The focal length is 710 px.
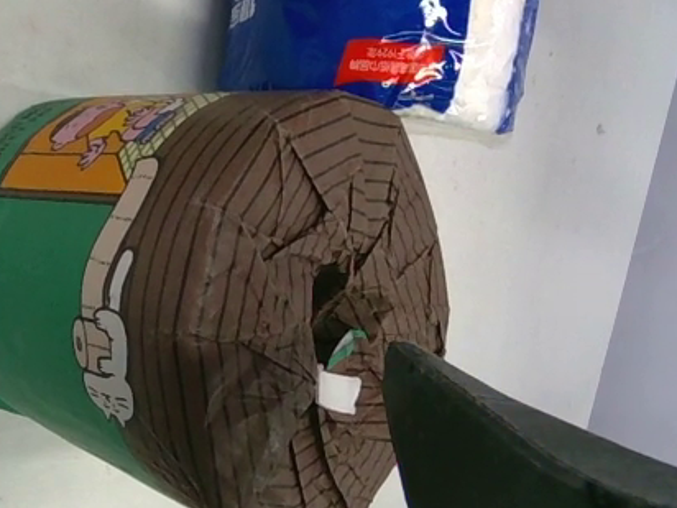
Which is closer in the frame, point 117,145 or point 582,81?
point 117,145

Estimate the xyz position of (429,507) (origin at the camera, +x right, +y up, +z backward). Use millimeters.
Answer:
(15, -42, -123)

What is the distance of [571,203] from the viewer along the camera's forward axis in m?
0.63

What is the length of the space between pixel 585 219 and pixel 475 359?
19.8 centimetres

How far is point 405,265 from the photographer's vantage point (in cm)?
20.3

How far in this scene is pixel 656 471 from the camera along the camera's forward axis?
8.9cm

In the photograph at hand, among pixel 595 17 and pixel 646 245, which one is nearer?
pixel 595 17

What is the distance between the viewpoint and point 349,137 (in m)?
0.17

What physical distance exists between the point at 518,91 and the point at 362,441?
14.2cm

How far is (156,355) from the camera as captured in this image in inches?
5.58

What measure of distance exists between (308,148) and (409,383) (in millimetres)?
57

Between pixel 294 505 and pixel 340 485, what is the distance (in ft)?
0.05

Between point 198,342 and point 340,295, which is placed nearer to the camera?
point 198,342

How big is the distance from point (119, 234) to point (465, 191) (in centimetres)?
35.3

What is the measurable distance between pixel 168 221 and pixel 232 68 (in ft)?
0.42

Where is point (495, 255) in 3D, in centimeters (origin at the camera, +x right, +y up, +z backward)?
(10.7, -0.1, -53.3)

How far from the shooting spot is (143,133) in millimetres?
170

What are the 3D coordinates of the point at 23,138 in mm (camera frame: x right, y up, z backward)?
(-91, 34, -196)

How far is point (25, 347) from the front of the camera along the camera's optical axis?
172 mm

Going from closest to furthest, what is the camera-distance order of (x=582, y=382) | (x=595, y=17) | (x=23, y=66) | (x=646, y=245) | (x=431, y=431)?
(x=431, y=431), (x=23, y=66), (x=595, y=17), (x=582, y=382), (x=646, y=245)

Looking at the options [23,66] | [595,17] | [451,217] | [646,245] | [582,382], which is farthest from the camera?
[646,245]

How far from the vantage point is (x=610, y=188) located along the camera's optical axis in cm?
70.1

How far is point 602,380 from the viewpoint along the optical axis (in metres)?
0.83
